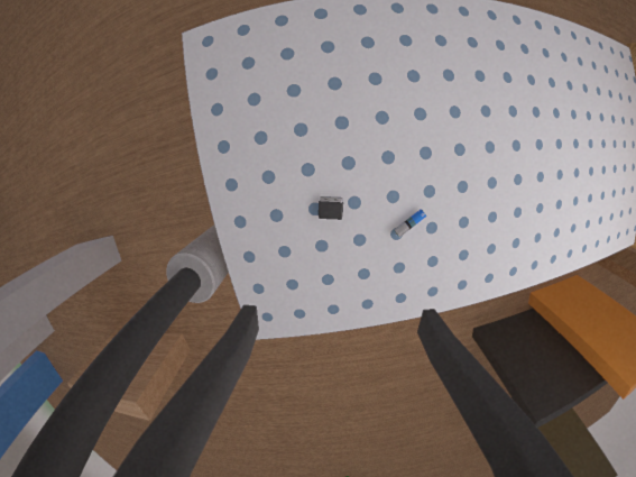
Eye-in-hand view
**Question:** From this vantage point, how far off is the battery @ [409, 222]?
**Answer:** Around 36.9 centimeters

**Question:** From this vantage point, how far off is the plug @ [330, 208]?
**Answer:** Around 36.9 centimeters

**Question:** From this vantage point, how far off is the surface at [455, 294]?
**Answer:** Around 42.2 centimeters

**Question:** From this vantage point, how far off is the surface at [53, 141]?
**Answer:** Around 99.0 centimeters

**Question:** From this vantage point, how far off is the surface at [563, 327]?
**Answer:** Around 90.9 centimeters

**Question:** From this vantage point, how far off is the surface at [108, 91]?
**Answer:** Around 92.1 centimeters

